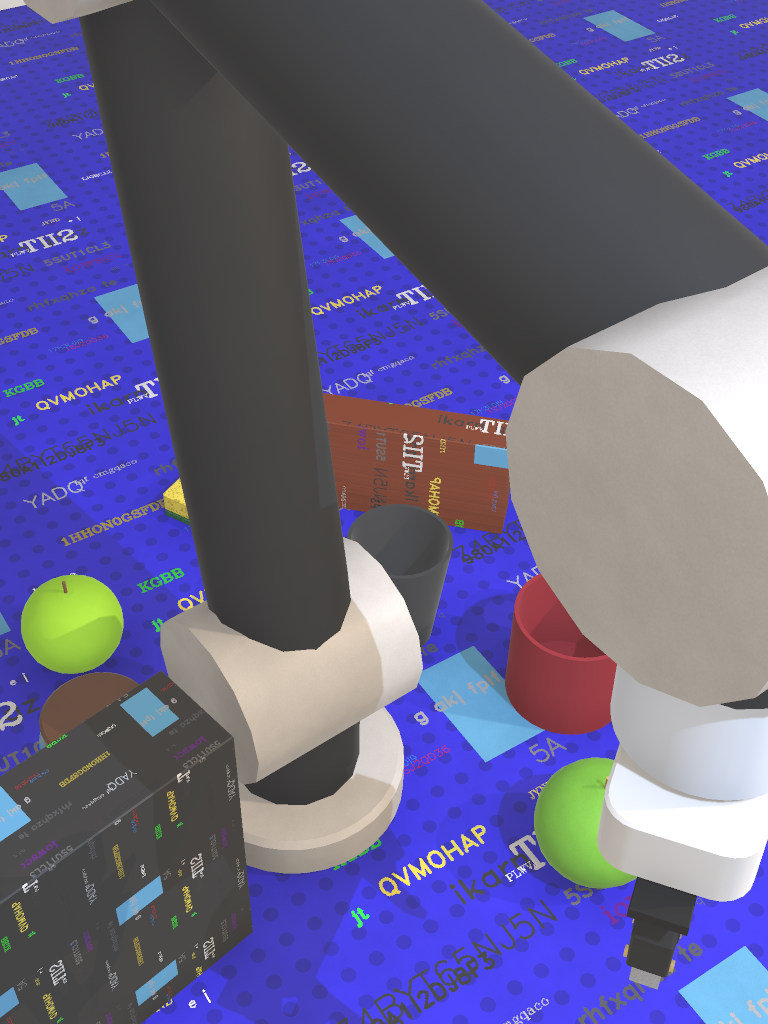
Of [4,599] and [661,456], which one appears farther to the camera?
[4,599]

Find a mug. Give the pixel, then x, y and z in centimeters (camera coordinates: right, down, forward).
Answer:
[550, 675], at (11.3, 11.1, 88.3)

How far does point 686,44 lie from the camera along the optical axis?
1.77 meters

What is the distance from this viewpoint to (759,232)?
1418mm

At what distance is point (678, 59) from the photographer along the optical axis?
173.4cm

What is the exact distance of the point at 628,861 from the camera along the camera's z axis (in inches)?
17.99

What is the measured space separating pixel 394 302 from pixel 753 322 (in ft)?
3.21

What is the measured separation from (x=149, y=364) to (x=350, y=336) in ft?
0.64

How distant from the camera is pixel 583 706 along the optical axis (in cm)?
89.9

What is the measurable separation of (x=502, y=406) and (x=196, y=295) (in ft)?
1.99

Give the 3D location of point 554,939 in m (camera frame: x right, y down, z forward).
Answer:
(0.105, 0.264, 0.806)

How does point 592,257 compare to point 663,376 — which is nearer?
point 663,376

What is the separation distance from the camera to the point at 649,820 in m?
0.45

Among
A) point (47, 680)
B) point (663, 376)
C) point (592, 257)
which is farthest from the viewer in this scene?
point (47, 680)

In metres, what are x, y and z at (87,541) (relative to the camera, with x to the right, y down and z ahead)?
(-0.239, 0.024, 1.052)

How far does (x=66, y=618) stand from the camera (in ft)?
2.98

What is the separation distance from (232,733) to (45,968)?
0.16 meters

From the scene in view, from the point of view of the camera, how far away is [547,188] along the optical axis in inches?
15.49
